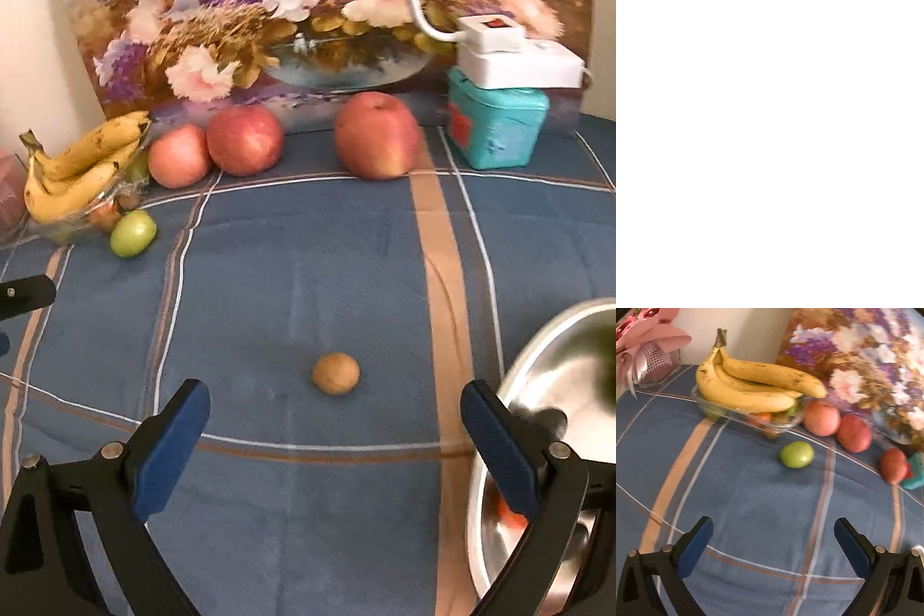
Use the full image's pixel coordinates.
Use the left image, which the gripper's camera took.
The physical width of the small brown round fruit seen at <336, 374> comes out to 1.1 inches.
Measured from the camera, the metal bowl seen at <572, 368> is 6.6 inches away.
The small brown round fruit seen at <336, 374> is at a depth of 6.9 inches.
